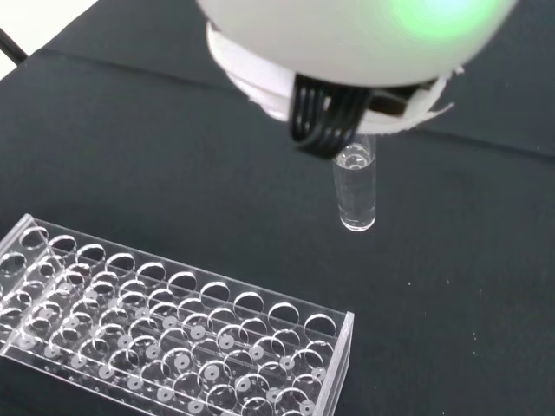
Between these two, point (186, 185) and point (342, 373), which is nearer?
point (342, 373)

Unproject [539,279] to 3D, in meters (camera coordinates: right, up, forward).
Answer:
(0.207, -0.057, 0.427)

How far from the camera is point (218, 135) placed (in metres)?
0.55

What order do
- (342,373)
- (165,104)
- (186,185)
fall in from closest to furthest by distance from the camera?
(342,373), (186,185), (165,104)

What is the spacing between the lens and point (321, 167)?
20.40 inches

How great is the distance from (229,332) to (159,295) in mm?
67

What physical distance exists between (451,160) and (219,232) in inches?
9.32

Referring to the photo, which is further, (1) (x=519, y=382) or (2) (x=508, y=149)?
(2) (x=508, y=149)

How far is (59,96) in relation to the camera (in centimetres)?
60.5

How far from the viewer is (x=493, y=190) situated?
0.49 m

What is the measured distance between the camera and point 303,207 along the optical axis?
1.592ft

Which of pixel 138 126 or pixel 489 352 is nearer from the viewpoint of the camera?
pixel 489 352

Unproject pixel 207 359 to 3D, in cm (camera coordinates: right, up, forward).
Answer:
(-5.2, -10.9, 38.5)

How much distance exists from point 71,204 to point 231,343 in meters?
0.21

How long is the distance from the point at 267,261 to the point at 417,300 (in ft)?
0.41

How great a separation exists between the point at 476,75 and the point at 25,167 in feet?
1.63

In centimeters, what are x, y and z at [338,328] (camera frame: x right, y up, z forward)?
(4.4, -9.1, 40.0)

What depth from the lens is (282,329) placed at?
39.9cm

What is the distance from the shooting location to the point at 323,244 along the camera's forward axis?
45.6 cm

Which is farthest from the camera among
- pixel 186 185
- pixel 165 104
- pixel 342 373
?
pixel 165 104

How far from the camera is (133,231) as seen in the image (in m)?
0.47

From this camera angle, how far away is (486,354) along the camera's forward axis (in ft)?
1.27

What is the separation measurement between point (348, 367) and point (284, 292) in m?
0.08
